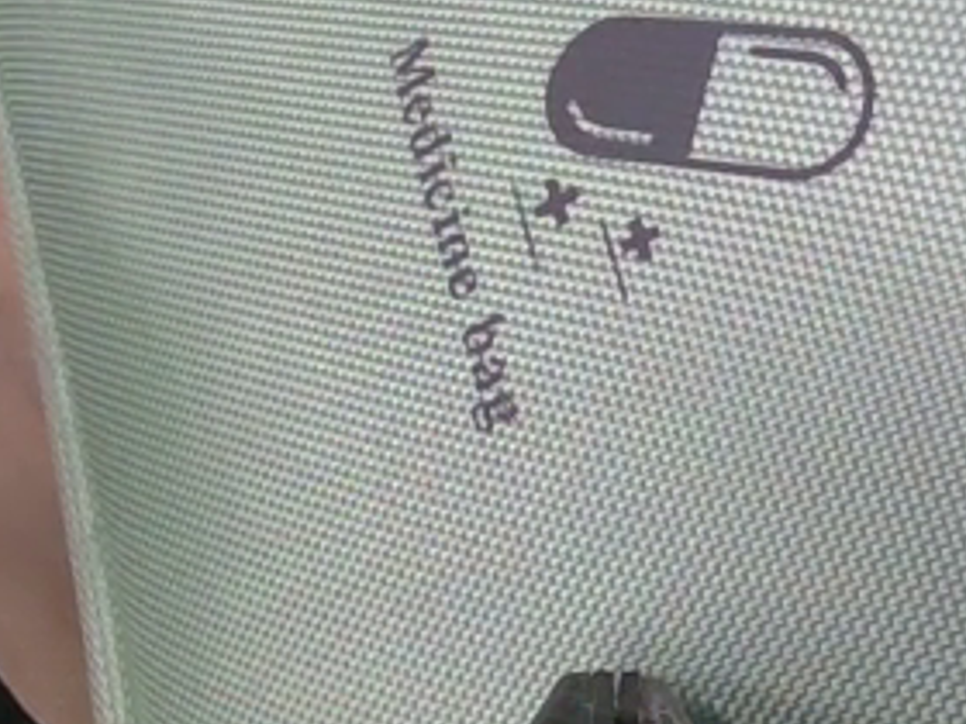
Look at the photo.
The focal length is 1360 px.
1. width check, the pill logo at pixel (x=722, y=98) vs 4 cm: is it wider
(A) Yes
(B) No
(B) No
